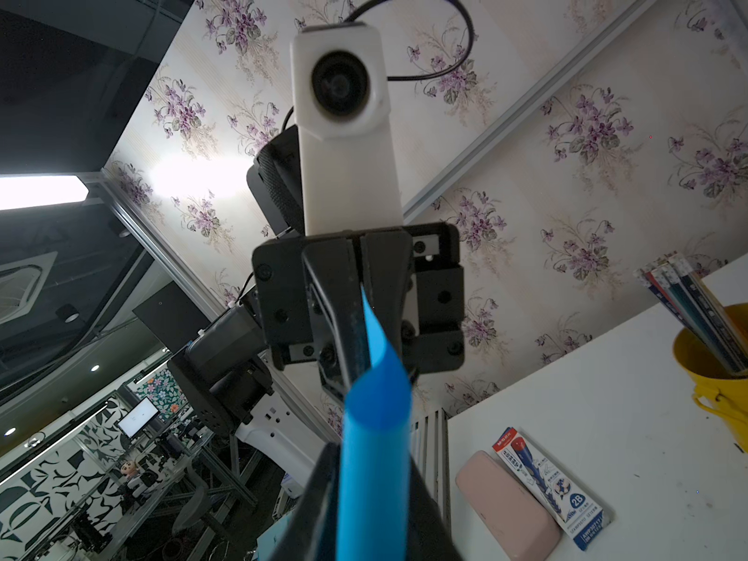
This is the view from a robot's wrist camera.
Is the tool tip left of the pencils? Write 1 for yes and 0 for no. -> 1
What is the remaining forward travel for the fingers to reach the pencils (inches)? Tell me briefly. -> The pencils: 7.9 inches.
